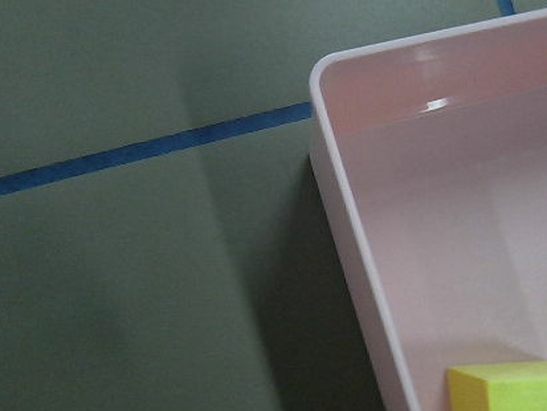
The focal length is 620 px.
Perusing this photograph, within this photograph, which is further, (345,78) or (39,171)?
(39,171)

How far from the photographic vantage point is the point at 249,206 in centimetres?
35.8

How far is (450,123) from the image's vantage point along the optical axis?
37.6 cm

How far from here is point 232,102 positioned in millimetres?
370

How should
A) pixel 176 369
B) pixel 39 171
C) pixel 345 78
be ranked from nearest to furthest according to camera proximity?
pixel 345 78 < pixel 176 369 < pixel 39 171

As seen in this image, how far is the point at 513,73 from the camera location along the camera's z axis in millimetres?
359

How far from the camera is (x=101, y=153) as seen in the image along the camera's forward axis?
36.6 cm

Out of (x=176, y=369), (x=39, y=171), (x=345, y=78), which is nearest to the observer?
(x=345, y=78)

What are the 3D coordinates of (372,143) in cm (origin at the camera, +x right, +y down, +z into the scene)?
(6.0, -3.7, 37.2)

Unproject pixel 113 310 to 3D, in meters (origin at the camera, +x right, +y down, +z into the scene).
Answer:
(-0.089, 0.059, 0.346)

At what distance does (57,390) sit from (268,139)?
183 mm

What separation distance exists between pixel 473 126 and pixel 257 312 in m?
0.17

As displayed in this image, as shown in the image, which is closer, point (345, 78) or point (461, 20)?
point (345, 78)

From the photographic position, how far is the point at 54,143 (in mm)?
362

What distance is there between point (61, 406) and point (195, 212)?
128 mm

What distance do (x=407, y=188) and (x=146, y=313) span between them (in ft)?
0.55

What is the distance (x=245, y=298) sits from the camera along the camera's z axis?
34.9 cm

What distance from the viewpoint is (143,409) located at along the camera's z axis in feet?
1.10

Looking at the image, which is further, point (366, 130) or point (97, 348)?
point (366, 130)

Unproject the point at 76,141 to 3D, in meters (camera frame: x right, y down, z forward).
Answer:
(-0.112, -0.036, 0.363)

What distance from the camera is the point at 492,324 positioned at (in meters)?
0.36

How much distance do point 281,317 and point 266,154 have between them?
0.10 metres

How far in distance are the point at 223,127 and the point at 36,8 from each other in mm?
128
